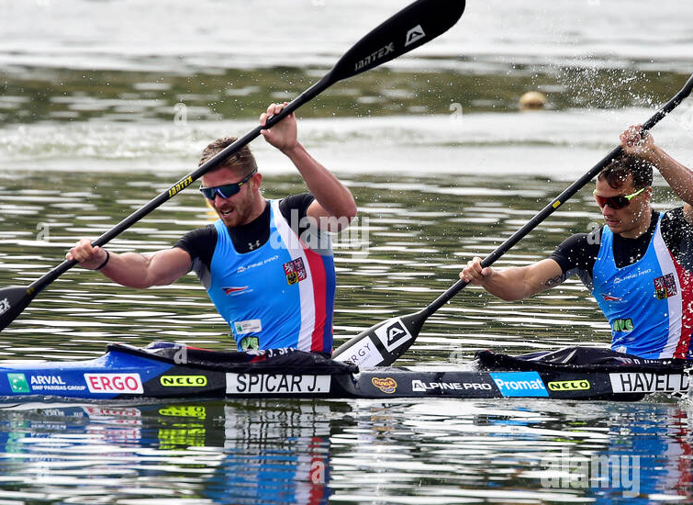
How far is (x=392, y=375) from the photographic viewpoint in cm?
1166

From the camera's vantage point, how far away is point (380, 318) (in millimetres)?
14211

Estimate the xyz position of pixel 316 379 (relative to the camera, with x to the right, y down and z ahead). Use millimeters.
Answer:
(-178, 748, 11396)

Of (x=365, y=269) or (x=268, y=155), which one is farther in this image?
(x=268, y=155)

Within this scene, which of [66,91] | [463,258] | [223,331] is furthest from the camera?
[66,91]

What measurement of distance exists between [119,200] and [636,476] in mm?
10559

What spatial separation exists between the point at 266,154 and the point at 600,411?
474 inches

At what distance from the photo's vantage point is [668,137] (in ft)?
78.3

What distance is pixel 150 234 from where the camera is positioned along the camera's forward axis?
17.9 meters

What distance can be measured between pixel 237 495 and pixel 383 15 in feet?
83.8

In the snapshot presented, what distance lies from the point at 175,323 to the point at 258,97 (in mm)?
13253

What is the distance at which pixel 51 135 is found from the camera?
23.8 meters

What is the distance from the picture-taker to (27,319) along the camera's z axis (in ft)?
47.0

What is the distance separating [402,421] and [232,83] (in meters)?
17.7

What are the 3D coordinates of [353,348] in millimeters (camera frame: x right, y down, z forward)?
(47, 611, 12339)

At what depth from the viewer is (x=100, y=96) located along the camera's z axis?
1080 inches

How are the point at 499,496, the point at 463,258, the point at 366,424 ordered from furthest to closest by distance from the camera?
1. the point at 463,258
2. the point at 366,424
3. the point at 499,496

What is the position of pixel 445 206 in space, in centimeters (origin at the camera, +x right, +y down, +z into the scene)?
(101, -47, 1987)

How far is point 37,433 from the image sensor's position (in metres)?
10.8

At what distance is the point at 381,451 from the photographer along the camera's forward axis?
10.5 m

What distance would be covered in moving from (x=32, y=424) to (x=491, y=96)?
17.6 meters

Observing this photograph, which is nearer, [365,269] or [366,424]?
[366,424]
